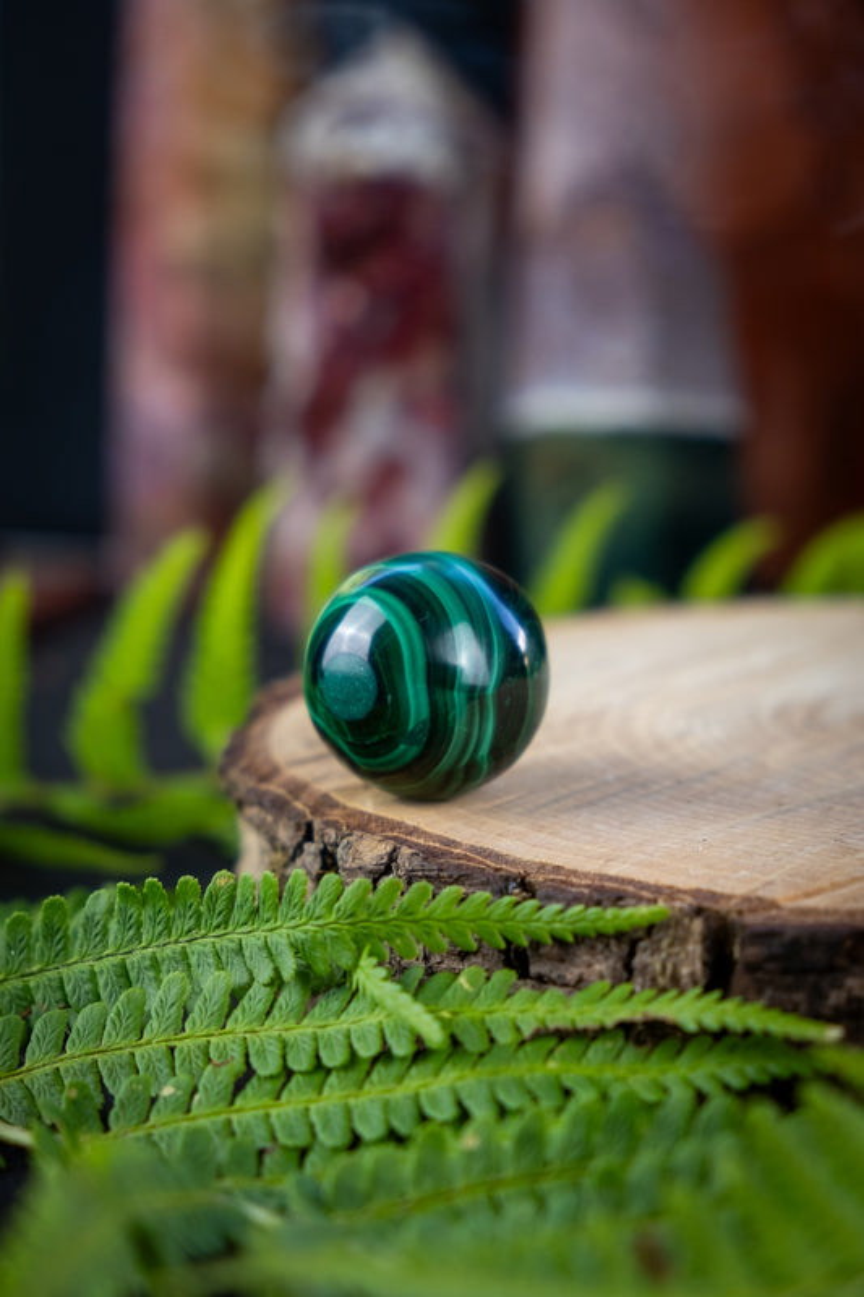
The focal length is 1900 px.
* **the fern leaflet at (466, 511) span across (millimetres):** 7
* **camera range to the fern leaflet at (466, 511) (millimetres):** 289
